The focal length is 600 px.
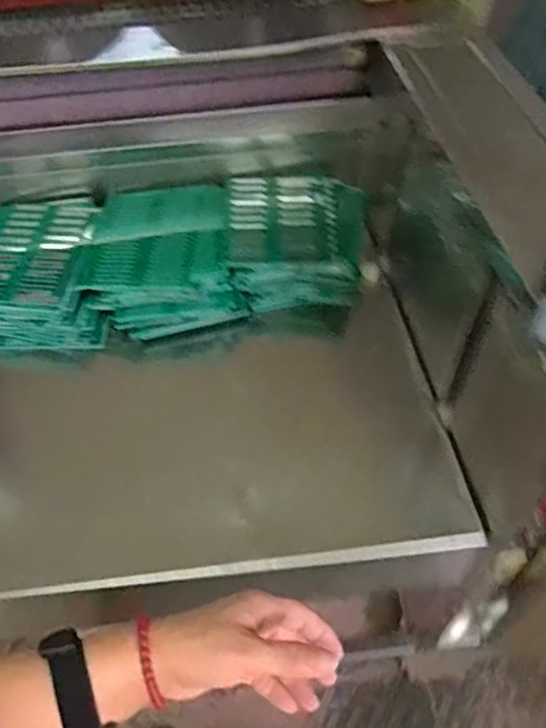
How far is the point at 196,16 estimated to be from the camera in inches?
40.51

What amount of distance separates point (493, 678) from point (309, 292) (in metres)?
0.861

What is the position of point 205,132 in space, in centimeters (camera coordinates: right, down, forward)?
(-10.9, -37.9, 95.7)

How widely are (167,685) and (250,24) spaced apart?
1057 millimetres

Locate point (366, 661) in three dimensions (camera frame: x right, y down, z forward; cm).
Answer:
(18.2, 58.2, 123.5)

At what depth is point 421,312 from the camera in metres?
0.818

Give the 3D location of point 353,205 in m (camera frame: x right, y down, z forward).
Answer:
(0.123, -0.243, 0.919)

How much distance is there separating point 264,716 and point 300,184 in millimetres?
985

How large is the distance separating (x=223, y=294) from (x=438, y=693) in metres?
0.890

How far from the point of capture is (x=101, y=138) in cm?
92.6

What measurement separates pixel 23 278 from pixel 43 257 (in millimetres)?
43

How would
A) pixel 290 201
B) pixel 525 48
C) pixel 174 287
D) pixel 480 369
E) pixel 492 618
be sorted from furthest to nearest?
pixel 525 48 → pixel 492 618 → pixel 290 201 → pixel 174 287 → pixel 480 369

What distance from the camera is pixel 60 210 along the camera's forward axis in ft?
3.046

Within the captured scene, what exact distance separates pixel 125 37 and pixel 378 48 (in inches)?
16.87

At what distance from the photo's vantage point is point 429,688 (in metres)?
1.206

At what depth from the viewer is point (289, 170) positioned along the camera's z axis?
989 millimetres

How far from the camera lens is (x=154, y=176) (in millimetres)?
978

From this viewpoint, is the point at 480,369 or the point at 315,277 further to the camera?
the point at 315,277

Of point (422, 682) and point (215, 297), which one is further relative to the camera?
point (422, 682)

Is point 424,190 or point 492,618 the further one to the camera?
point 492,618

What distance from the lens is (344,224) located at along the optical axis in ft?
3.003

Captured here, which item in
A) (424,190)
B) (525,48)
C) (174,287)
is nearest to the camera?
(424,190)

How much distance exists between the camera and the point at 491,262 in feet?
1.887
